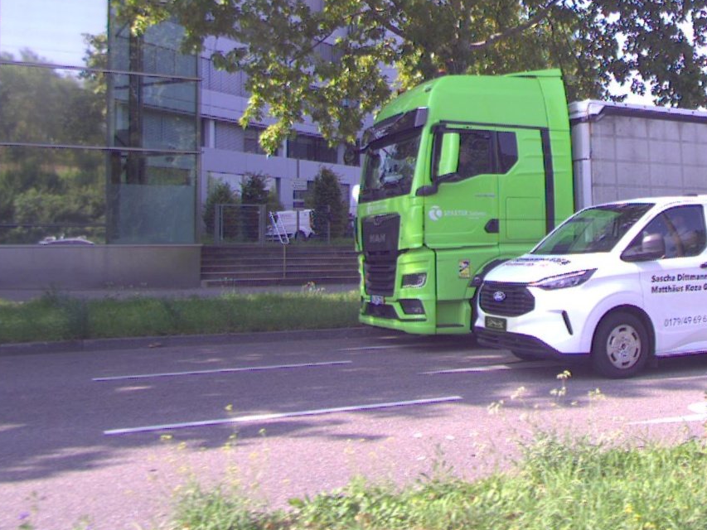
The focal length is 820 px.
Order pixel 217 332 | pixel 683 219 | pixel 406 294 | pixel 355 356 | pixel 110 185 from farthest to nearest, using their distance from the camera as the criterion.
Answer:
1. pixel 110 185
2. pixel 217 332
3. pixel 406 294
4. pixel 355 356
5. pixel 683 219

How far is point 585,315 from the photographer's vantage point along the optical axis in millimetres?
8101

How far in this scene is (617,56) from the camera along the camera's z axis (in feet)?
59.2

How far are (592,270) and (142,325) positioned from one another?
7.19m

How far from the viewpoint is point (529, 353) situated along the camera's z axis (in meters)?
9.97

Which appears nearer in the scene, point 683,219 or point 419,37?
point 683,219

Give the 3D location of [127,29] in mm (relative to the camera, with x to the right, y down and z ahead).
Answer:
(-4411, -4535, 16925)

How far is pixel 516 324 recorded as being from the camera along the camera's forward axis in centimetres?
891

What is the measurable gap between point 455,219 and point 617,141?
295cm

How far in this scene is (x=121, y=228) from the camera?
75.3 feet

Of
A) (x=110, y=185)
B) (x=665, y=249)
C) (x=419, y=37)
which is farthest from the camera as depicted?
(x=110, y=185)

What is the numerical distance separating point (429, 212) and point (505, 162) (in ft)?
4.49

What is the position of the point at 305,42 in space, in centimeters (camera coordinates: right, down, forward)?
(-97, -447, 1721)

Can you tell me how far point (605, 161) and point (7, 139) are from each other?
16.1 metres

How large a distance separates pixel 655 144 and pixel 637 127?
40cm

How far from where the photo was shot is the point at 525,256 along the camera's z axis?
368 inches

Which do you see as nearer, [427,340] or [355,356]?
[355,356]

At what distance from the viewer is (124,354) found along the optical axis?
36.1 ft

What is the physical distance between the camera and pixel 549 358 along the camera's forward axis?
9470 millimetres

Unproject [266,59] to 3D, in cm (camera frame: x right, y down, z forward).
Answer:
(-180, -423, 1769)

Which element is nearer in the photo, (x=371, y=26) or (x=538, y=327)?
(x=538, y=327)

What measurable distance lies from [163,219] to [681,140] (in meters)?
15.1

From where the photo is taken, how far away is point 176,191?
76.9ft
